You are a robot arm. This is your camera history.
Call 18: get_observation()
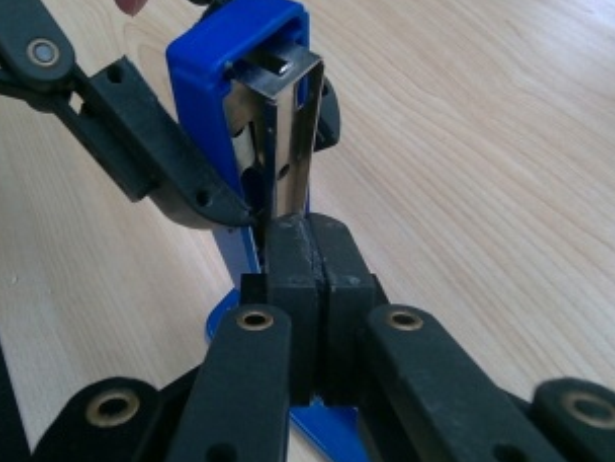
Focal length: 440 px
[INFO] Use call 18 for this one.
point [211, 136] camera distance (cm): 8
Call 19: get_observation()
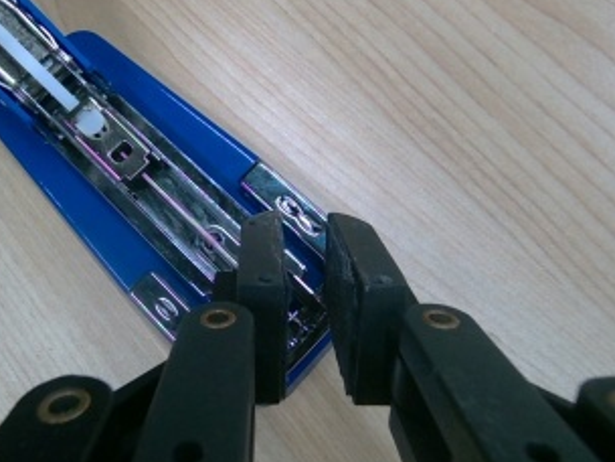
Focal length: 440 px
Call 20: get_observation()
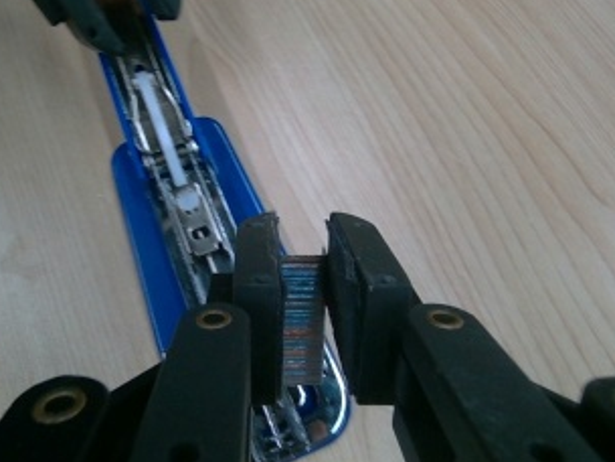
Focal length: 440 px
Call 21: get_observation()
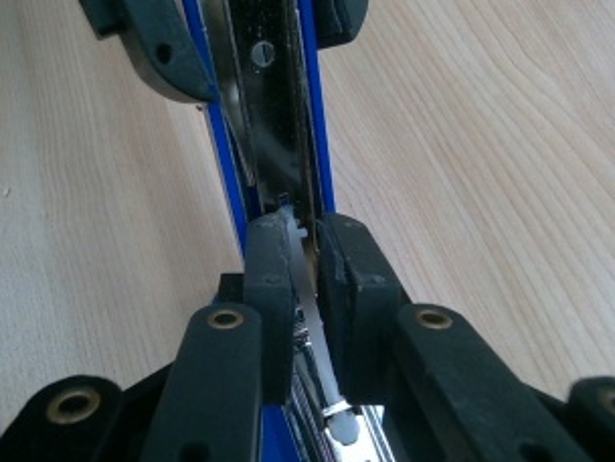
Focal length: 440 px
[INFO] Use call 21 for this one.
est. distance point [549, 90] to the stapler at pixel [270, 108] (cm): 18
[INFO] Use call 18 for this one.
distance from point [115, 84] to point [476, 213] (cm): 19
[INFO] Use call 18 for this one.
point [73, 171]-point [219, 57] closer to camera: point [219, 57]
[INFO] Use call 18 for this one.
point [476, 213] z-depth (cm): 22
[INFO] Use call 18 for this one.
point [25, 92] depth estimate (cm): 7
